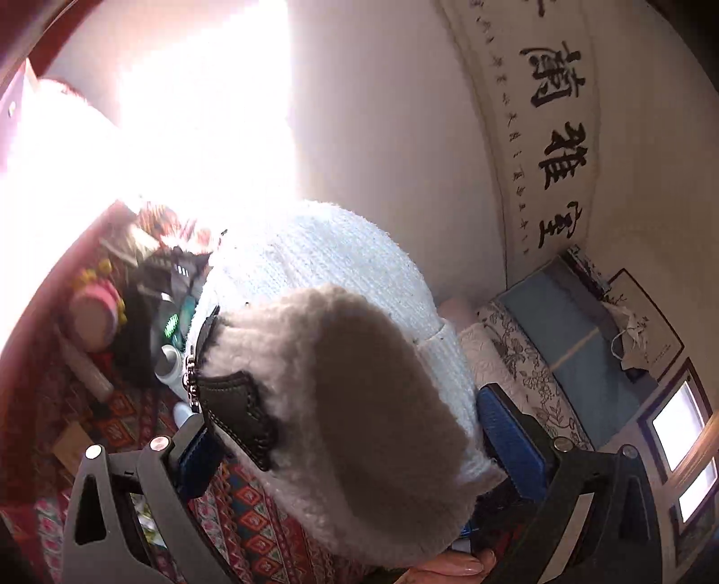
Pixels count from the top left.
### Report the depth value at the surface at [393, 117]. (in centimetres) Digits only.
60.9

### How far apart, point to point, are the surface at [166, 296] and the surface at [393, 117]? (in centimetres) Digits only.
66.7

### From the camera, how far is the surface at [250, 507]? (in centimetres) Digits only.
29.9

### Which is closer to where the photo was taken from, the surface at [540, 318] or the surface at [166, 296]?
surface at [166, 296]

